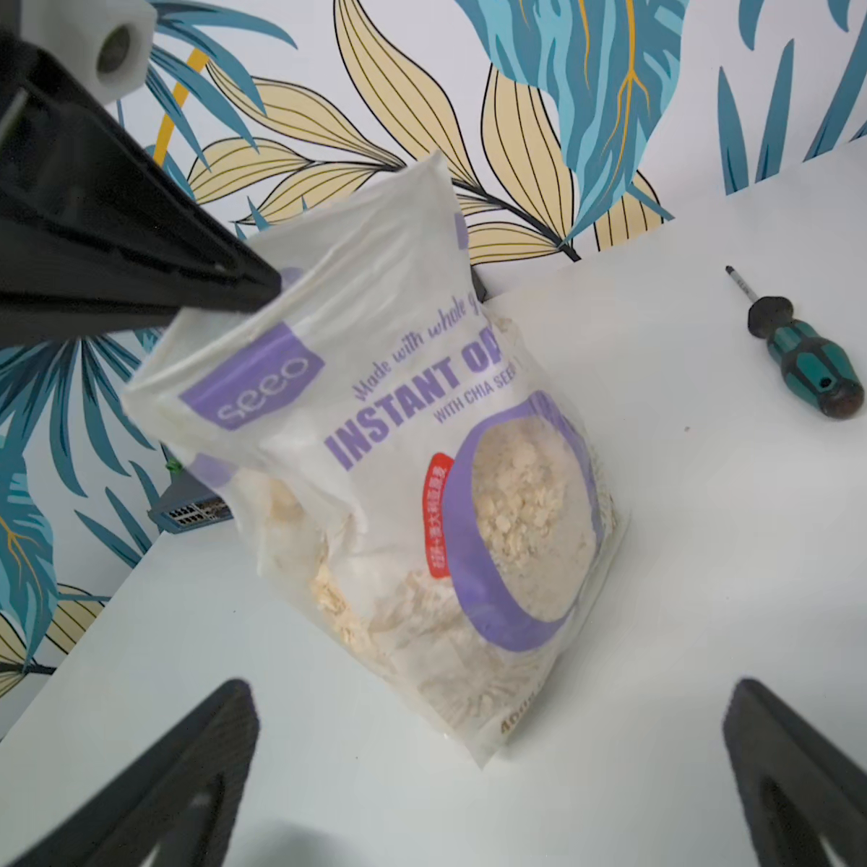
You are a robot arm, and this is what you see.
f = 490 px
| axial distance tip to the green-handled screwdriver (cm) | 17.9 |
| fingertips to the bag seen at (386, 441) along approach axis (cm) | 7.9 |
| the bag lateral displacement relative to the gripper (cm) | 3.5 to the left |
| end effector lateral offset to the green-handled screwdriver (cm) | 16.8 to the right |
